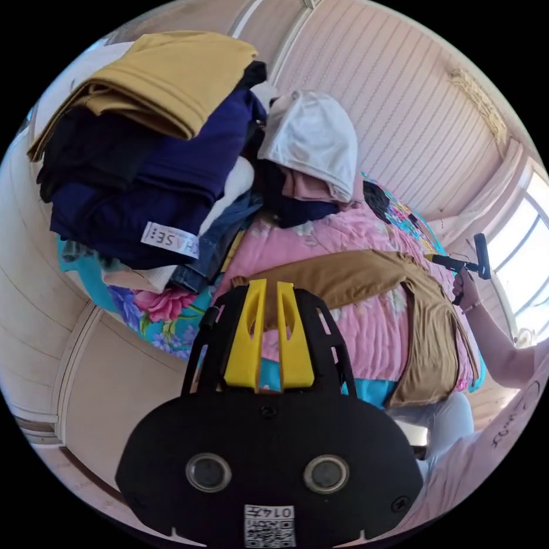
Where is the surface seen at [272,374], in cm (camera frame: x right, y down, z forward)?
(-0.4, 17.3, 25.5)

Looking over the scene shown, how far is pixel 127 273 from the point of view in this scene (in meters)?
0.19

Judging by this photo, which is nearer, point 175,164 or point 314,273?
point 175,164

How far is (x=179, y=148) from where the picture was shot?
0.12 metres

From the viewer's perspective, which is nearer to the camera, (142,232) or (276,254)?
(142,232)

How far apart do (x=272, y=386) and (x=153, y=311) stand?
25.2 cm

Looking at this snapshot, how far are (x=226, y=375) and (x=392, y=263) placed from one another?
1.979 ft

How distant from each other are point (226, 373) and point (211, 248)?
25.3 centimetres

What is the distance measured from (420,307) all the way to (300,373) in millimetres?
576

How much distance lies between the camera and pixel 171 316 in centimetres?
25.1

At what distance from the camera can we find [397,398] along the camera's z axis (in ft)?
0.90

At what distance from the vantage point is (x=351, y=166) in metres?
0.32

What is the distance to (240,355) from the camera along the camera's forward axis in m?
0.07

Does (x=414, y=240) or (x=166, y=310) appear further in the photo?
(x=414, y=240)

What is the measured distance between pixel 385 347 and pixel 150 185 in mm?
459

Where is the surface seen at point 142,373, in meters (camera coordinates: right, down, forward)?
(-0.623, 0.459, 0.541)

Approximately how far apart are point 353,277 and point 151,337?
1.481 ft

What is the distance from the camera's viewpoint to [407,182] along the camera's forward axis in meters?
1.30

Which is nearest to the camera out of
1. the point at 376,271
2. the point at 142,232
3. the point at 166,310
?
the point at 142,232

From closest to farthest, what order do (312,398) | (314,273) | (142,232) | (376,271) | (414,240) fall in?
(312,398)
(142,232)
(314,273)
(376,271)
(414,240)

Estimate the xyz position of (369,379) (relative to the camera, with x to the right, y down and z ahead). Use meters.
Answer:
(0.196, 0.214, 0.265)

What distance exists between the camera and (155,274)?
166 mm

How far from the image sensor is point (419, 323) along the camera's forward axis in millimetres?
360
